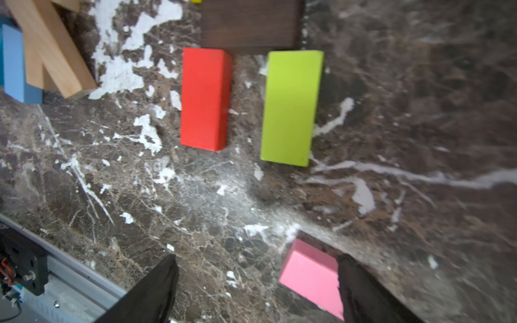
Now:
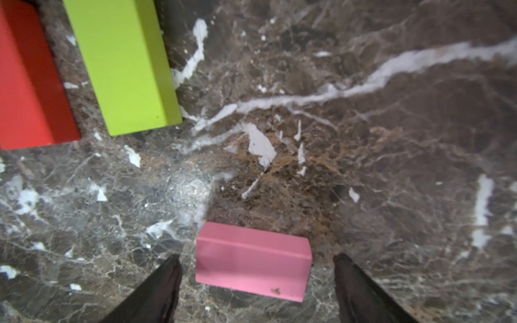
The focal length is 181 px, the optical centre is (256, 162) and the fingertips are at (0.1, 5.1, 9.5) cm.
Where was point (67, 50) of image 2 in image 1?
[241, 89]
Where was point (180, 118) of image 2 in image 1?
[308, 159]
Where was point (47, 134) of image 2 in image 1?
[214, 143]
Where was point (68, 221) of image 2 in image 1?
[188, 200]
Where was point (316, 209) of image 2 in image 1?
[394, 261]
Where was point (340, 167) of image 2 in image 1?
[428, 236]
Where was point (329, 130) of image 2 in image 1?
[428, 205]
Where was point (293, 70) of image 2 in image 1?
[412, 153]
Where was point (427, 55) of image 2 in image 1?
out of view
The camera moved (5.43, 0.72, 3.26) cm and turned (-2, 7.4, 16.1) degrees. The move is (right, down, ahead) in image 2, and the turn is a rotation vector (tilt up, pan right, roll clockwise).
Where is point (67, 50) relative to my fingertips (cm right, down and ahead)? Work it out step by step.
Match in image 1: (241, 89)
Lens distortion: small
Corrected for the turn = (241, 89) rotated by (2, -7.4, -16.1) degrees = (195, 90)
Disparity in x = 195 − 67 = 128 px
Pixels from centre = 195 − 256 = -61 px
Depth = (focal length × move right − pixels from centre × move ahead) ÷ disparity = (181 × 5.43 − (-61) × 3.26) ÷ 128 = (982.83 − (-198.86)) ÷ 128 = 1181.69 ÷ 128 = 9.2 cm
Right of the camera ≈ -9.6 cm
Down from the camera ≈ -5.3 cm
From the fingertips = (right, down, depth) − fingertips = (-9.6, -5.3, 9.2) − (0.1, 5.1, 9.5) = (-9.7, -10.4, -0.3) cm
Is that point where the fingertips would close? no
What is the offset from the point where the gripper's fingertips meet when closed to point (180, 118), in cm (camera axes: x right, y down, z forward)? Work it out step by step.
Match in image 1: (308, 159)
Lens distortion: small
Corrected for the turn = (308, 159) rotated by (2, -7.4, -16.1) degrees = (280, 142)
Disparity in x = 280 − 180 = 100 px
Pixels from centre = 280 − 256 = 24 px
Depth = (focal length × move right − pixels from centre × move ahead) ÷ disparity = (181 × 5.43 − 24 × 3.26) ÷ 100 = (982.83 − 78.24) ÷ 100 = 904.59 ÷ 100 = 9.0 cm
Right of the camera ≈ -3.8 cm
Down from the camera ≈ -2.0 cm
From the fingertips = (right, down, depth) − fingertips = (-3.8, -2.0, 9.0) − (0.1, 5.1, 9.5) = (-3.9, -7.1, -0.5) cm
Is that point where the fingertips would close? no
